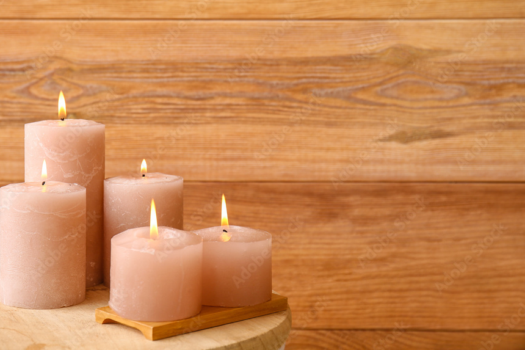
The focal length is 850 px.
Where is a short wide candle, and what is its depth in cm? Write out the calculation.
Position in the image: (42, 245)
Edges: (41, 181), (41, 308)
Span in the image = 308 - 181 = 127 px
Actual span ≈ 10.3 cm
Depth = focal length * actual span / span in the image = 850 * 10.3 / 127 = 68.9 cm
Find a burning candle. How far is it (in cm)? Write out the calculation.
Position in the image: (76, 168)
Edges: (61, 91), (102, 281)
Span in the image = sqrt((102 - 61)^2 + (281 - 91)^2) = 194 px
Actual span ≈ 16.8 cm
Depth = focal length * actual span / span in the image = 850 * 16.8 / 194 = 73.6 cm
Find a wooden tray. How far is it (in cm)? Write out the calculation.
Position in the image: (195, 320)
Edges: (98, 322), (287, 308)
Span in the image = sqrt((287 - 98)^2 + (322 - 308)^2) = 190 px
Actual span ≈ 14.7 cm
Depth = focal length * actual span / span in the image = 850 * 14.7 / 190 = 65.8 cm
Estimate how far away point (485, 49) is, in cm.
108.3
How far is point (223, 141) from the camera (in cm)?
108.8
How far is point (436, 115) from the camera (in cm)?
108.4
